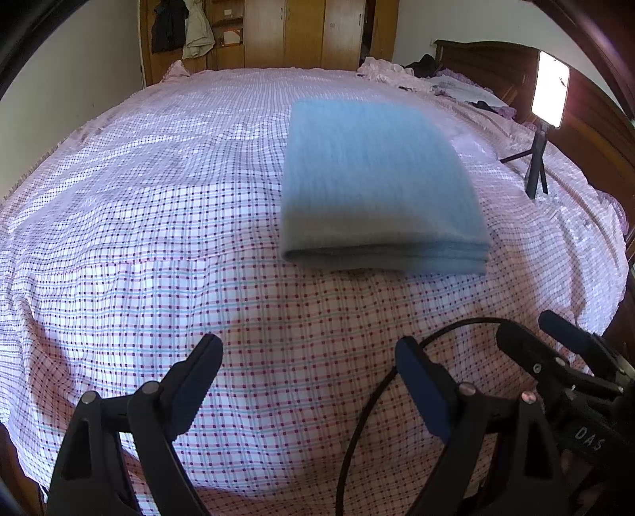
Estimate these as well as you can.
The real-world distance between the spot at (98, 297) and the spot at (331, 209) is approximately 0.177 m.
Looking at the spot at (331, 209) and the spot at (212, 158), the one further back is the spot at (212, 158).
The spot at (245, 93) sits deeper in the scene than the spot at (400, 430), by 0.337 m.
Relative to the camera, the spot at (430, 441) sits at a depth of 0.110 m.
